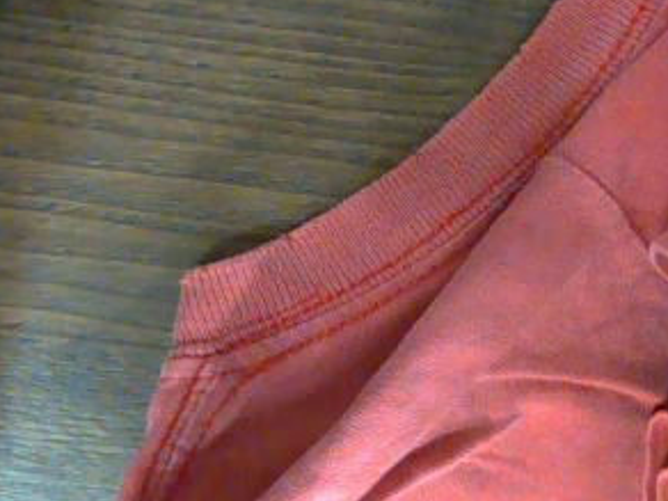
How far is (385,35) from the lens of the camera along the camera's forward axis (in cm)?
14.9

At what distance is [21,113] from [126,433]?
6.8 centimetres

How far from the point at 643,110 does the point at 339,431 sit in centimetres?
8.7

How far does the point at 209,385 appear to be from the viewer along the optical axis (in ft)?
0.515

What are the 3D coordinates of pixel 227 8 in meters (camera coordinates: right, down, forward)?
(-0.020, -0.046, 0.149)

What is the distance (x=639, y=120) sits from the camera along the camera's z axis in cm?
14.3

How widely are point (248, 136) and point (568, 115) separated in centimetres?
6.5

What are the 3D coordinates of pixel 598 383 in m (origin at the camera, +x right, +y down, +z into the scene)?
(0.054, 0.027, 0.146)

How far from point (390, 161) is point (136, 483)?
8.5cm

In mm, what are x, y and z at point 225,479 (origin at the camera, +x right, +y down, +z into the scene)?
(-23, 49, 159)

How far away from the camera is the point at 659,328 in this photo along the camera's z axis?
14.4cm

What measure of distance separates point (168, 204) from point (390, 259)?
4.6 cm

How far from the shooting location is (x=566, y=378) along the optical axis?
146mm

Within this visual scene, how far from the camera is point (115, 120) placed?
15.2 cm

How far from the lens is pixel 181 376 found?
157 millimetres

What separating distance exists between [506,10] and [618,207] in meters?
0.045

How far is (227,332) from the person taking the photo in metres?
0.156

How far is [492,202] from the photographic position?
0.496ft
